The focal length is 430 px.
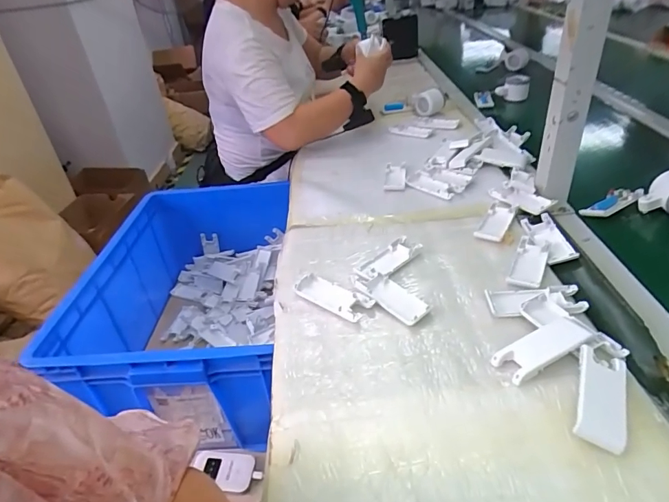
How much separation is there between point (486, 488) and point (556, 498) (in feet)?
0.171

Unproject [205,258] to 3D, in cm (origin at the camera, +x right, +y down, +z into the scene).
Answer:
(-31.5, 1.9, 104.8)

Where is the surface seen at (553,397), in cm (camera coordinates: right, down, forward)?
(20.5, 13.8, 41.1)

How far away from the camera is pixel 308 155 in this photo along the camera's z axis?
38.25 inches

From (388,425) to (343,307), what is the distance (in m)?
0.163

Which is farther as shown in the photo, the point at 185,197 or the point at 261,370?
the point at 185,197

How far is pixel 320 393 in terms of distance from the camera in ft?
1.459

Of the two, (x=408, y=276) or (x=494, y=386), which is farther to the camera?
(x=408, y=276)

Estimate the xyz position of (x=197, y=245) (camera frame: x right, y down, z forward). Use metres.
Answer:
(-0.333, -0.014, 1.045)

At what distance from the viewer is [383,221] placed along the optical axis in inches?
28.05

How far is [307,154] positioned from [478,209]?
16.79 inches

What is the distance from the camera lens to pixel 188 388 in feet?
1.919

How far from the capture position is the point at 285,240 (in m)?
0.689

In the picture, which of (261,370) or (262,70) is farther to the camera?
(262,70)

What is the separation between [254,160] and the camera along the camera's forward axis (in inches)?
42.49

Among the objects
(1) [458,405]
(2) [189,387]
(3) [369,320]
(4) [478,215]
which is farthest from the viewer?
(4) [478,215]

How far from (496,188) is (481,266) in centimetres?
21.7

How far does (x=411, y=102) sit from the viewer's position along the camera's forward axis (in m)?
1.120

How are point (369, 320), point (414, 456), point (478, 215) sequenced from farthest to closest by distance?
1. point (478, 215)
2. point (369, 320)
3. point (414, 456)

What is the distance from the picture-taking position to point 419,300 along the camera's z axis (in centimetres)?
53.7

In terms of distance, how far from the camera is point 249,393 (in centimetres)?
68.7

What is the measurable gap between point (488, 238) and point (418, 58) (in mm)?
1217

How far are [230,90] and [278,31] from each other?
196mm
